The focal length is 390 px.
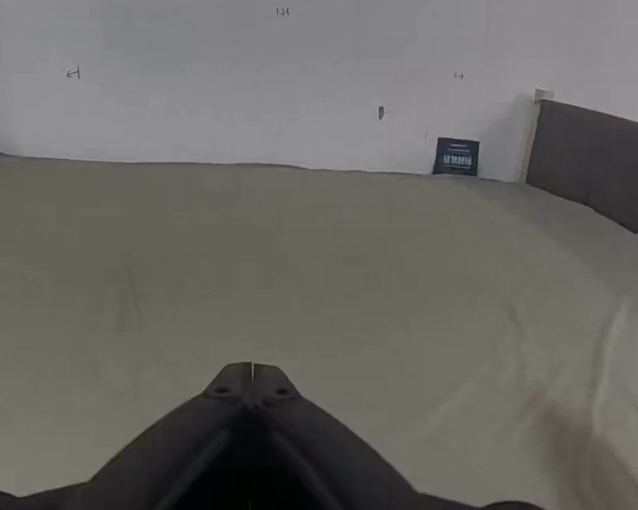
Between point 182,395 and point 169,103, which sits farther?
point 169,103

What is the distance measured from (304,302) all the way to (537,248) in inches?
21.15

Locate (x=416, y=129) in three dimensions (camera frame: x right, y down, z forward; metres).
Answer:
(0.334, -0.408, 1.228)

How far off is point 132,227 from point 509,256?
2.276 feet

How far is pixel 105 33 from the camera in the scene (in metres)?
0.891

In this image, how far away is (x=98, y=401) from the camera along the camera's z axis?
0.302 m

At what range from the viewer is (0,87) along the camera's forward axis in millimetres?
871

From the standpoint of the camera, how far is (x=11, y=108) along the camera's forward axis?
91.5cm

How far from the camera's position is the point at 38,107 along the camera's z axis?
93.8cm

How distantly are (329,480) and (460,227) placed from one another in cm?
80.7

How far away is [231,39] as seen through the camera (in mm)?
985

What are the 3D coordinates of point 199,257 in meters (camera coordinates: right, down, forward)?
(-0.178, 0.006, 0.560)

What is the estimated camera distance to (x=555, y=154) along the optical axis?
3.668 feet

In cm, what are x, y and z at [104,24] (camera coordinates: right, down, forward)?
(-61.9, -67.7, 87.6)

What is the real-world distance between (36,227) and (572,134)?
4.687 feet

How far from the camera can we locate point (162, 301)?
44.8cm

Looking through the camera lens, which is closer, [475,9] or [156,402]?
[156,402]

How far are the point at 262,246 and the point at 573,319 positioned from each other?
1.679 ft

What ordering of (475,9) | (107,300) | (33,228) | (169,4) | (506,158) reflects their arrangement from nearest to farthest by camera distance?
(107,300), (33,228), (169,4), (475,9), (506,158)

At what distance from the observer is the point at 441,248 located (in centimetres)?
70.1

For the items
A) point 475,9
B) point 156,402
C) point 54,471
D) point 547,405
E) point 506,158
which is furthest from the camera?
point 506,158

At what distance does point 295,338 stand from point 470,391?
0.667ft

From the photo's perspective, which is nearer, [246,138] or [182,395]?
[182,395]
